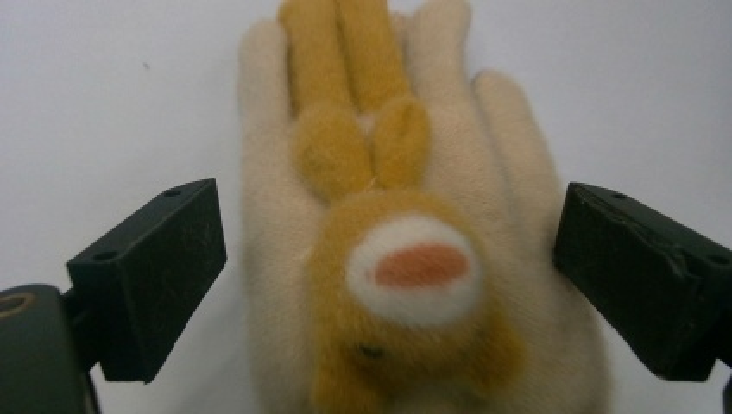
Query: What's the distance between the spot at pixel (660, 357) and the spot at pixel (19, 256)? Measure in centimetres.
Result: 18 cm
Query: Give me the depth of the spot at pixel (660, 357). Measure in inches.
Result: 3 in
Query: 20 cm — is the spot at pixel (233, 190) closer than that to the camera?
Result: yes
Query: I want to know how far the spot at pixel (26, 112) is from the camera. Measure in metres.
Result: 0.14 m
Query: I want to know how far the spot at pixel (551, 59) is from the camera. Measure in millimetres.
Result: 158 mm
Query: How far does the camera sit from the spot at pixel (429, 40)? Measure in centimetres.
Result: 13 cm
